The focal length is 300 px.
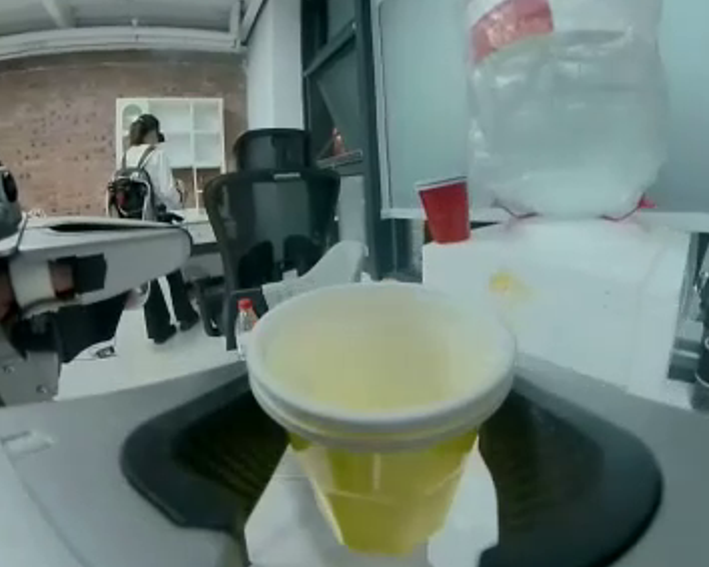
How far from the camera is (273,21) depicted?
1.794 m

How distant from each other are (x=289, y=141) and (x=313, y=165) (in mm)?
162

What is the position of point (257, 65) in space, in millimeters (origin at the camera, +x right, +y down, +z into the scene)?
(-935, -1912, 2226)

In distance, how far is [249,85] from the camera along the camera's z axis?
8.370 feet

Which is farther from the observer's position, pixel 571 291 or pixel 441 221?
pixel 441 221

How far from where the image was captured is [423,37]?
1.034 metres

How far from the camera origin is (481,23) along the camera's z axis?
9.98 inches

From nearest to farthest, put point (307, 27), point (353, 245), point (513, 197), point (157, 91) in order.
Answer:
point (513, 197) → point (353, 245) → point (307, 27) → point (157, 91)

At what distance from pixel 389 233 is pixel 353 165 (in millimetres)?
473

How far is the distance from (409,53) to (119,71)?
2959mm

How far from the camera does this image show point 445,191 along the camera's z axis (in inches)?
12.92

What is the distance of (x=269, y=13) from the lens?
5.940 feet

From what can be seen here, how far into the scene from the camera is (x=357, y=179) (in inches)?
73.61

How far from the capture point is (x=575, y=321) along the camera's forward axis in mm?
233

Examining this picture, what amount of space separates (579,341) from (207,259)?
3.071 metres

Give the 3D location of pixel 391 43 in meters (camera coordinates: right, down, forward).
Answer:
(0.168, -1.206, 1.212)

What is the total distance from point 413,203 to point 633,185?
1.215m

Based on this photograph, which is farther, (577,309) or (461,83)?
(461,83)

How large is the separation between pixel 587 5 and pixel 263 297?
3.338ft

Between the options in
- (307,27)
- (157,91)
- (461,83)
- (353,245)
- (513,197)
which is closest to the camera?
(513,197)

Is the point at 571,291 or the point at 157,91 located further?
the point at 157,91

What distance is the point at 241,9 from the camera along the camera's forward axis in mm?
2109

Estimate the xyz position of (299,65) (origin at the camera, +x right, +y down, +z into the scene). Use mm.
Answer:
(-481, -1698, 1988)
